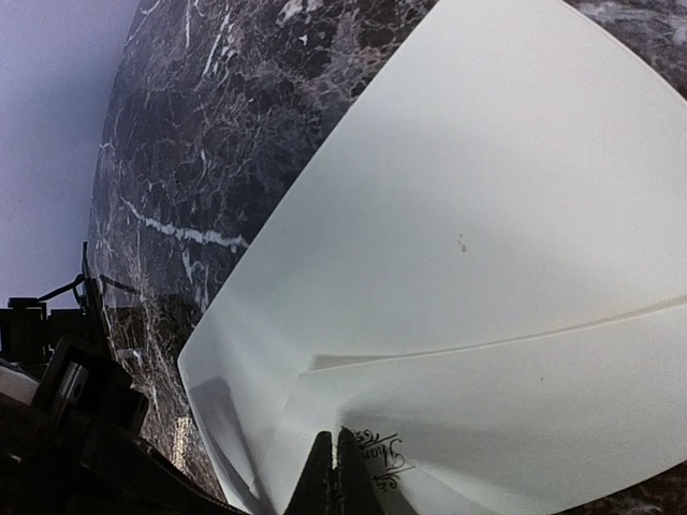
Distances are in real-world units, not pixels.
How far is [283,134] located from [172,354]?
14.9 centimetres

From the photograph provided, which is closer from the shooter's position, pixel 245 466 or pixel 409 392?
pixel 409 392

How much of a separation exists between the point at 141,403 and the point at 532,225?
17.9 centimetres

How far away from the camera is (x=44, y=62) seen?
387mm

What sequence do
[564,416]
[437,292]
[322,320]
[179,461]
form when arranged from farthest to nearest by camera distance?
[179,461] > [322,320] > [437,292] > [564,416]

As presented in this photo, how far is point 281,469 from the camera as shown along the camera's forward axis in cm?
11.8

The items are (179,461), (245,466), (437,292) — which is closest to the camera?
(437,292)

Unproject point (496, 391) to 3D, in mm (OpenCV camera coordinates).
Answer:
(33, 27, 66)

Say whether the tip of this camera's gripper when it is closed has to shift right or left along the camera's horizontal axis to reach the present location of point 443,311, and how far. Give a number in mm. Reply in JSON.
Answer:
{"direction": "right", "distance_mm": 23}

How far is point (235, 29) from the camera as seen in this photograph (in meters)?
0.155

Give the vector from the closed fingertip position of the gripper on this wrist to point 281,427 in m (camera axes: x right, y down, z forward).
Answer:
(-0.018, 0.007, 0.024)

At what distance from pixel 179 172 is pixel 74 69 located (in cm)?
45.7

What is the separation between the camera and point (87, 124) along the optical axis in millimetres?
473

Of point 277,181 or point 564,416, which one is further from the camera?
point 277,181

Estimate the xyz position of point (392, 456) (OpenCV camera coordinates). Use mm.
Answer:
(15, 50, 84)

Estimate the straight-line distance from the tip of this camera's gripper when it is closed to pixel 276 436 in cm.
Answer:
3.5

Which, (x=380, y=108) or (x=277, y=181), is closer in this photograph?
(x=380, y=108)

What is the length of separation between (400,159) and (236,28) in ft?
0.430

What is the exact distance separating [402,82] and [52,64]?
0.602 m

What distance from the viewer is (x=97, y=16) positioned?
40.2 centimetres

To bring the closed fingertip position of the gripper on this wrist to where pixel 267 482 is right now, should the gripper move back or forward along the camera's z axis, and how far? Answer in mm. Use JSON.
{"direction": "forward", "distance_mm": 31}

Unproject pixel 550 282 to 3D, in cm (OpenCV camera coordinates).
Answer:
(4.0, 0.5, 6.0)

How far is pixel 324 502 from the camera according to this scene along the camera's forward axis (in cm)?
6.1

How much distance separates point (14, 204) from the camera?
1.483 ft

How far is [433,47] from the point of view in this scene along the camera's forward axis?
3.09 inches

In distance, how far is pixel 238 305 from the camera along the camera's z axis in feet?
0.453
